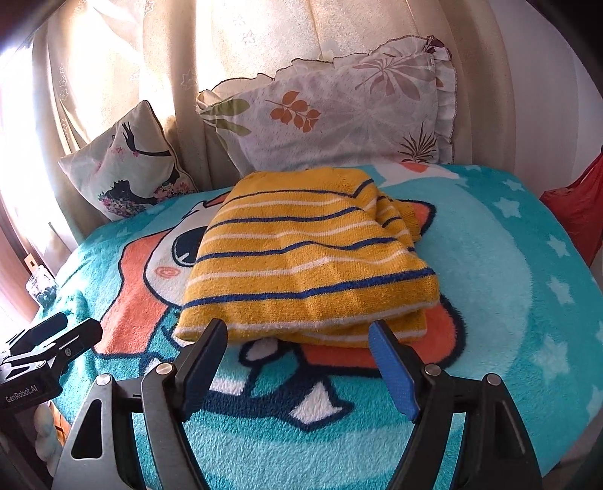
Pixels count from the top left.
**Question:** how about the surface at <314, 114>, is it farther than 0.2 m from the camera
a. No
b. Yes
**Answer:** b

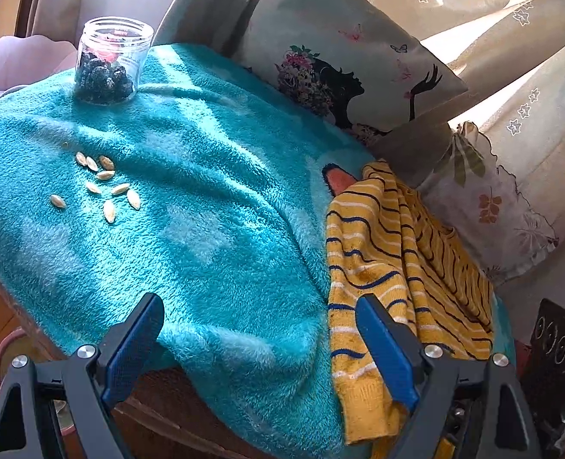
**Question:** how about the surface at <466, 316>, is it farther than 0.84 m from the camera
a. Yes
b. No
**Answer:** b

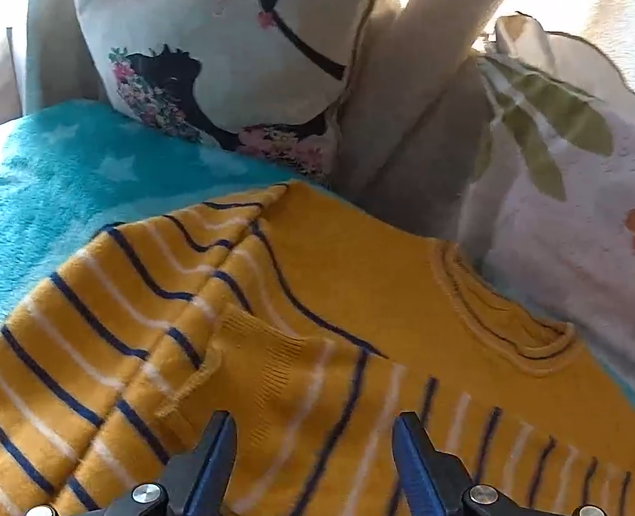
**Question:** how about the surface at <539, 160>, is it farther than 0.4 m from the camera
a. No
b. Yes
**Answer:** a

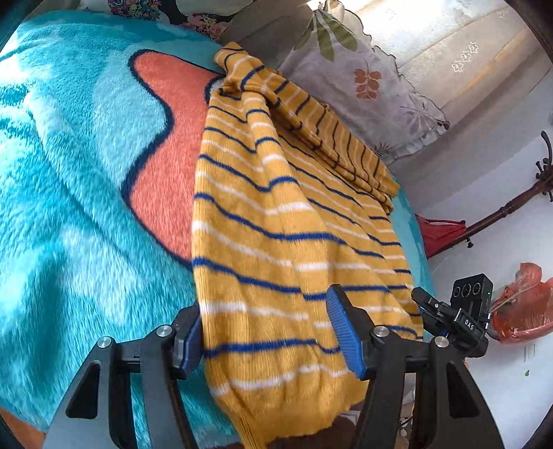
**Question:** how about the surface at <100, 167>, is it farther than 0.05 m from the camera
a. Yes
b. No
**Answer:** a

